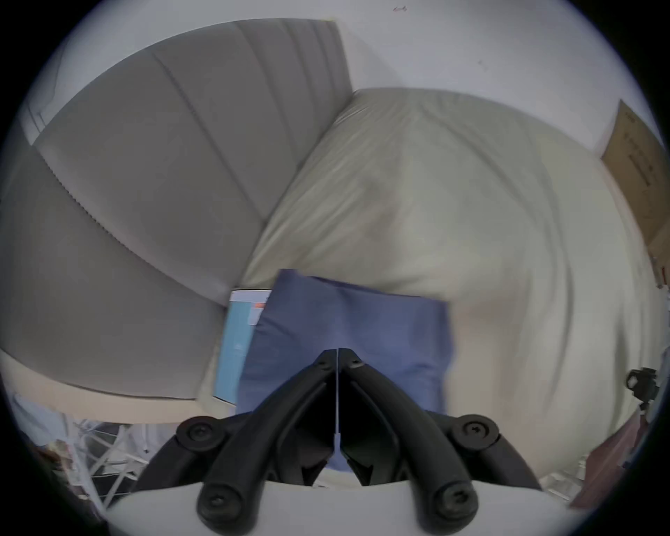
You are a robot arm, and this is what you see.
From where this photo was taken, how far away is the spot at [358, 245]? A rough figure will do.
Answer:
0.28 meters
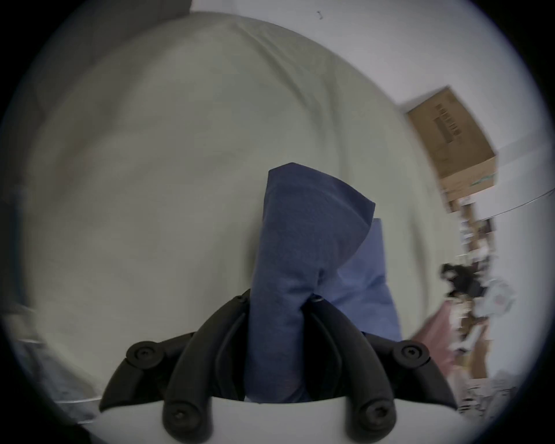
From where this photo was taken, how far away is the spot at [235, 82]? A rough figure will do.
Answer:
0.18 meters
